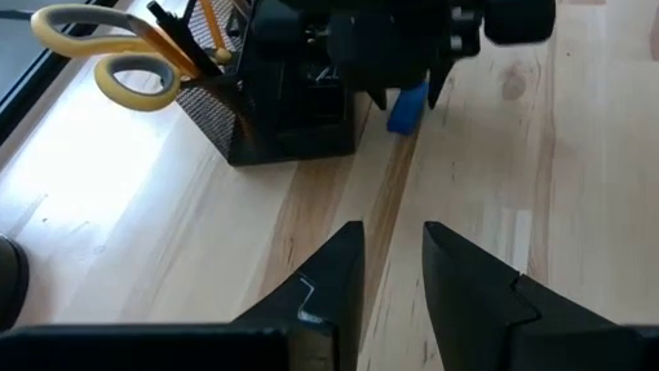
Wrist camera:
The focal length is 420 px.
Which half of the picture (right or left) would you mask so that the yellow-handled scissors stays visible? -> Right
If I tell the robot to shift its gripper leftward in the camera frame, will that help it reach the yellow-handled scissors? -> Yes
